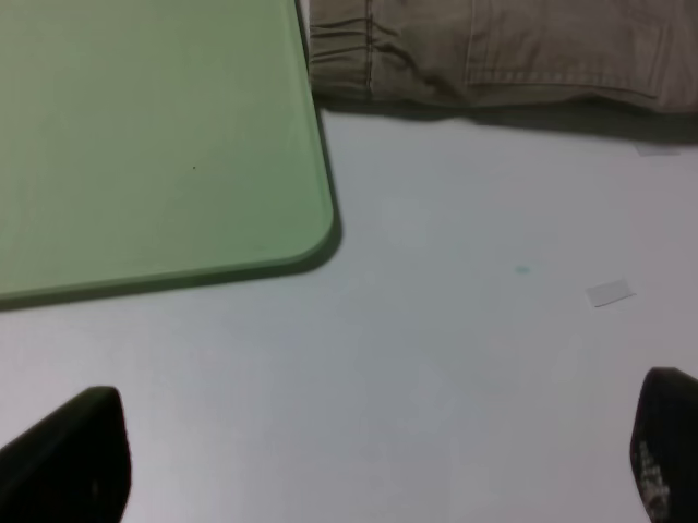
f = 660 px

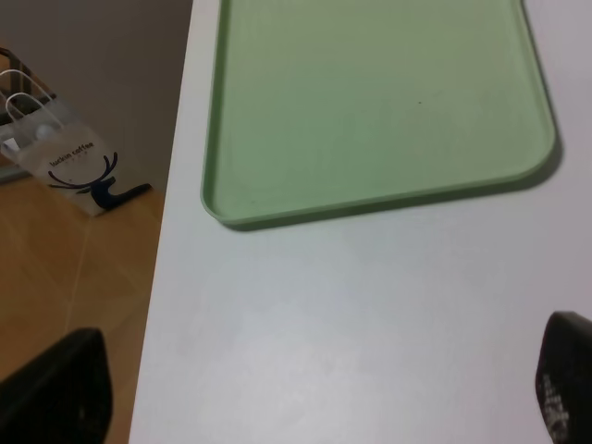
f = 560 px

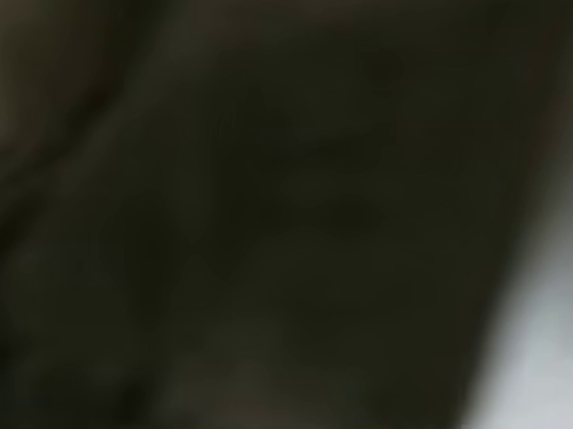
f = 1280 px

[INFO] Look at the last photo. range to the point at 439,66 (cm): 12.0
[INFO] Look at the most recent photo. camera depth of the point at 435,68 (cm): 12.0
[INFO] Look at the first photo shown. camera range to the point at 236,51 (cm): 47.6
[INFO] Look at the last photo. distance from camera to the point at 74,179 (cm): 13.6
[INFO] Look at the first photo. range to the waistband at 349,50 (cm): 43.0
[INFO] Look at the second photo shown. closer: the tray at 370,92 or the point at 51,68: tray at 370,92
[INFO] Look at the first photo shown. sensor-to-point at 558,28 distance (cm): 42.4
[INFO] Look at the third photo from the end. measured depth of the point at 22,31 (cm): 47.7
